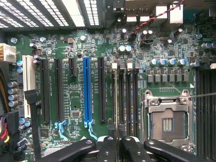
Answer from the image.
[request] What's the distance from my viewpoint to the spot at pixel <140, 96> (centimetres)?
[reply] 19.4
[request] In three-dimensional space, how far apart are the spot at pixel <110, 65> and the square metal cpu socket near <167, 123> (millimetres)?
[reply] 120
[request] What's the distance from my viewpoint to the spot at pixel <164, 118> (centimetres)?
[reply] 19.2
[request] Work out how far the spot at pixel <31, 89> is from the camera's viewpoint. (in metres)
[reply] 0.181
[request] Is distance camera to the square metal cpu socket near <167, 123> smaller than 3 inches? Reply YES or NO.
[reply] NO.
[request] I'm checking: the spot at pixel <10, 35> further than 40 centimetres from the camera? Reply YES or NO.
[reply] NO.
